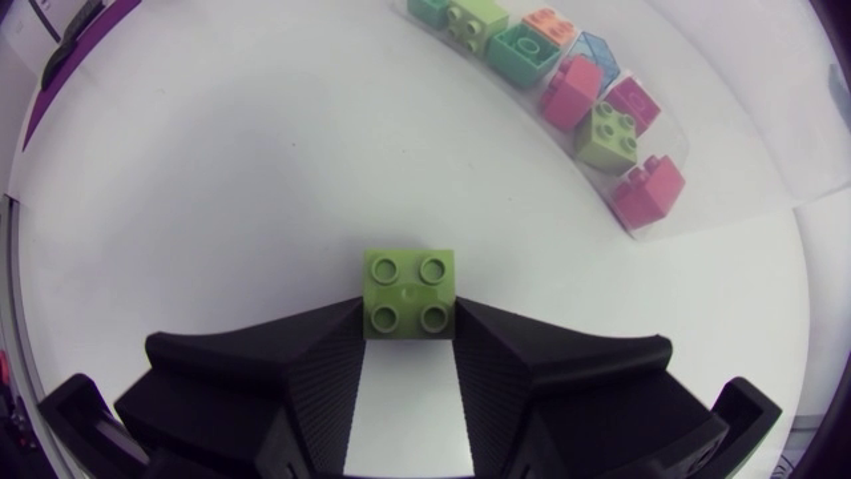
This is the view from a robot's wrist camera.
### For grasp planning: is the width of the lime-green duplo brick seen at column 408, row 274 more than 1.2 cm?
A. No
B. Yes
B.

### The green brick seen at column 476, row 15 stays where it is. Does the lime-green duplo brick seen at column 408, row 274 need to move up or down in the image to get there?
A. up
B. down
A.

